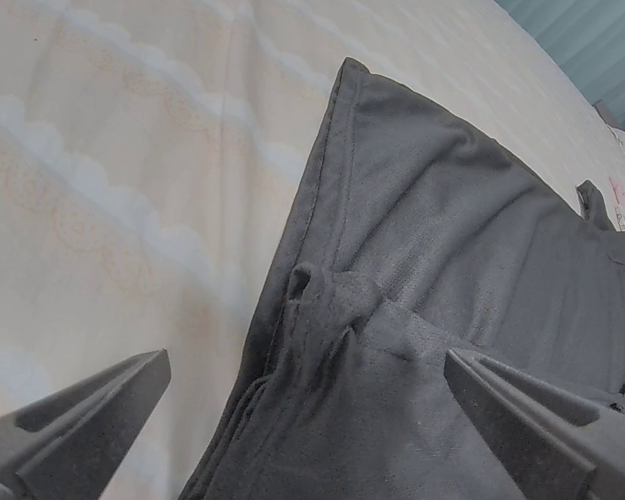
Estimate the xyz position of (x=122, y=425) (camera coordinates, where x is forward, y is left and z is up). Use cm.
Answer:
(6.6, 4.9, -4.8)

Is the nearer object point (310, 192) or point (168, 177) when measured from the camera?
point (168, 177)

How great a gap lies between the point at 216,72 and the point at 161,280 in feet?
0.403

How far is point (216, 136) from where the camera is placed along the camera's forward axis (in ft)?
0.464

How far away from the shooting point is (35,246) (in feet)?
0.301

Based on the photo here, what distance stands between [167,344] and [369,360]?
81mm

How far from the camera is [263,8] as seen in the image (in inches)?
7.43

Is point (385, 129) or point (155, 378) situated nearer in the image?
point (155, 378)

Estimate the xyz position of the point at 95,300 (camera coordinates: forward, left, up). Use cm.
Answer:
(9.9, 8.2, -2.1)

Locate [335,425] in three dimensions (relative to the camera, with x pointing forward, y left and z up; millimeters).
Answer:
(113, -9, -70)

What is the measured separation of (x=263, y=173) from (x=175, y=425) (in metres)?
0.117

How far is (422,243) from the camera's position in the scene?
0.539ft

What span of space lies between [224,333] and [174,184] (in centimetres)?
6.8

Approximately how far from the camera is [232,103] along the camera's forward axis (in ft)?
0.478

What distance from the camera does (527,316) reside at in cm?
19.4

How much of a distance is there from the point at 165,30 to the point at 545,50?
1.808 m

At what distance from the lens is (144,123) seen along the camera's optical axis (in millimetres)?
125

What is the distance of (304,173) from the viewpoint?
155 mm

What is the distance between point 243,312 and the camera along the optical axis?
122 mm

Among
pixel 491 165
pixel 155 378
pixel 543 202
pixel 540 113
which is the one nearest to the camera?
pixel 155 378

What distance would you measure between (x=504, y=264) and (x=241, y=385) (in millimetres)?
190

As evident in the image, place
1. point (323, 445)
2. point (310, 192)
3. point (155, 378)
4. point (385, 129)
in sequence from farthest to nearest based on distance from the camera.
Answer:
1. point (385, 129)
2. point (310, 192)
3. point (323, 445)
4. point (155, 378)
